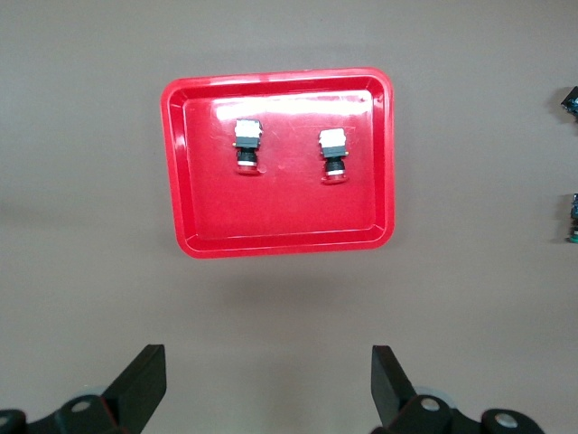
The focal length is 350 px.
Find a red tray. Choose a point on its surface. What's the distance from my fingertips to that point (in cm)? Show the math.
Where the fingertips would meet: pixel (269, 353), depth ~ 16.4 cm
Red tray: pixel (275, 212), depth ~ 55.0 cm
Ahead = object depth - fingertip depth = 55.0 - 16.4 = 38.6 cm
Right of the fingertips ~ -1.5 cm
Down from the fingertips ~ -7.6 cm
Straight-line distance = sqrt(ahead**2 + right**2 + down**2) = sqrt(38.6**2 + (-1.5)**2 + (-7.6)**2) = 39.4 cm
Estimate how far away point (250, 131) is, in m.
0.501
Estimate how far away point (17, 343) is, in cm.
58.5
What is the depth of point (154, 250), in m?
0.560
